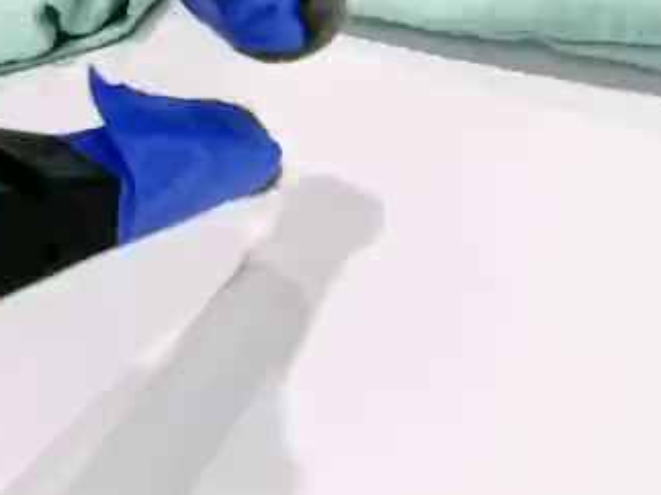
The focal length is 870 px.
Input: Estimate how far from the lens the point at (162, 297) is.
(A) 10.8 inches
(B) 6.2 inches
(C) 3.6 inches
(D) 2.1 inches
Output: (B)
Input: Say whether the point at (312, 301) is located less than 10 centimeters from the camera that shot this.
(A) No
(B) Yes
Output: (A)
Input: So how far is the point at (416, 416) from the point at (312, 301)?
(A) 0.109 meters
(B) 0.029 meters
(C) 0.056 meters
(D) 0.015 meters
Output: (B)
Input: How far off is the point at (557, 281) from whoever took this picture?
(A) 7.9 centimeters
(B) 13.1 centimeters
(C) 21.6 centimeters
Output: (B)
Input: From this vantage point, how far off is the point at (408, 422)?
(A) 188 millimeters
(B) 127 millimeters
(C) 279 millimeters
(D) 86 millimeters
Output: (B)
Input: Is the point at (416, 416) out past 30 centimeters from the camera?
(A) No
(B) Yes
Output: (A)
